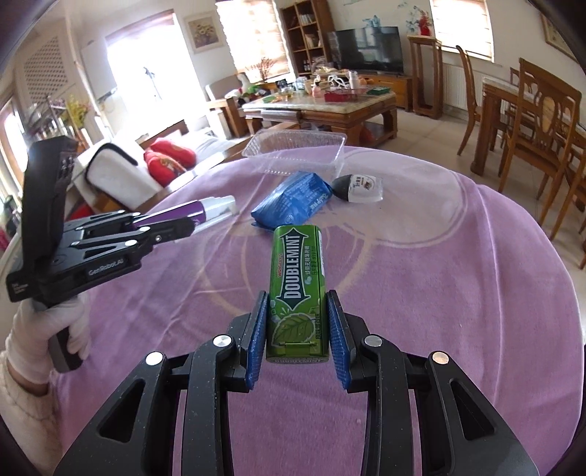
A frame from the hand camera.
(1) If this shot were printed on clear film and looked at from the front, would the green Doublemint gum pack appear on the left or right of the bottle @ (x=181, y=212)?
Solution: Right
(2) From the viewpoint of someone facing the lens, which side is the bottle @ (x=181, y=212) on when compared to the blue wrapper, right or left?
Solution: Right
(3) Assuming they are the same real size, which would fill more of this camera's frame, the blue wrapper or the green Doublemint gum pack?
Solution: The green Doublemint gum pack
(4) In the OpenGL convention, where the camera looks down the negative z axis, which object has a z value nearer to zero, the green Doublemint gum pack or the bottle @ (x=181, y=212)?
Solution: The green Doublemint gum pack
